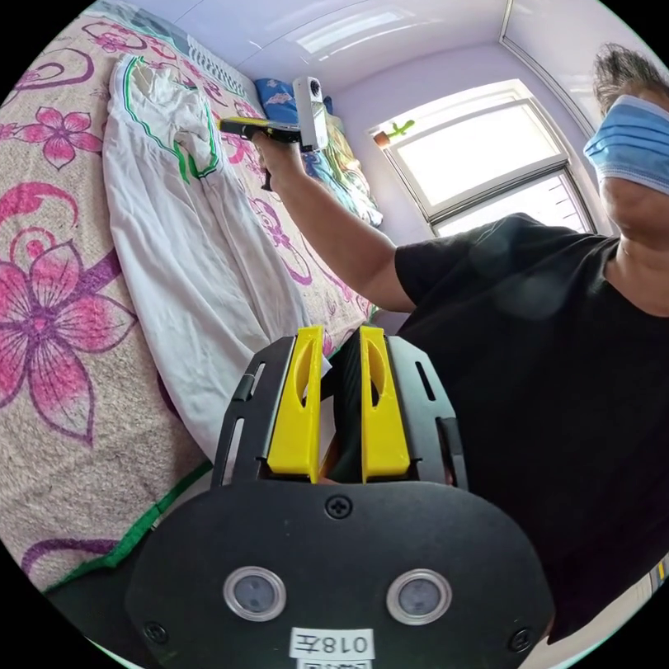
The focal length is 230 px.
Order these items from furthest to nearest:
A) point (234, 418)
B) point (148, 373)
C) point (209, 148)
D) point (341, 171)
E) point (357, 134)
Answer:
point (357, 134) > point (341, 171) > point (209, 148) > point (148, 373) > point (234, 418)

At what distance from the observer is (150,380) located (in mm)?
146

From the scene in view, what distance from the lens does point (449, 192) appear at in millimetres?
1399

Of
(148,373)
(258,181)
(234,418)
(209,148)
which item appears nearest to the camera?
(234,418)

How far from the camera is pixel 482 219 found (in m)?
1.42

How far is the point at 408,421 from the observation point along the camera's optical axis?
72 millimetres

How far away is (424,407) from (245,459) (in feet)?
0.20

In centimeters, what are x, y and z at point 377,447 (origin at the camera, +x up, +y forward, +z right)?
(-3.5, 6.6, 1.3)

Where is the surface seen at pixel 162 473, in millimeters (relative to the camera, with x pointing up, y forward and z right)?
(-110, 136, -138)

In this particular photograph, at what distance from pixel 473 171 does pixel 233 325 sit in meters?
1.96

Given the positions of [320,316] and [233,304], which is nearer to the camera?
[233,304]

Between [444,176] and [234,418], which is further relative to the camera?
[444,176]

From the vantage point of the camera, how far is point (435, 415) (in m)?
0.07

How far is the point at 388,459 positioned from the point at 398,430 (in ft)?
0.04

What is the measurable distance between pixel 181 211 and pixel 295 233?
0.39 metres

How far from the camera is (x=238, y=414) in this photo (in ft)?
0.25

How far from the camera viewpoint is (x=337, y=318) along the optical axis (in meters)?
0.61

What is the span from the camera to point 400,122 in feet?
4.41

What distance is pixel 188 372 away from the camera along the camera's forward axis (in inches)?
6.87

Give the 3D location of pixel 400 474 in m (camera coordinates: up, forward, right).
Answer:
(-0.042, 0.061, 0.019)

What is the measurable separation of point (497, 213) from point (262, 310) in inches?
75.89

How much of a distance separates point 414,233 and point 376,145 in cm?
77.2

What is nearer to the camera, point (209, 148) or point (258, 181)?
point (209, 148)
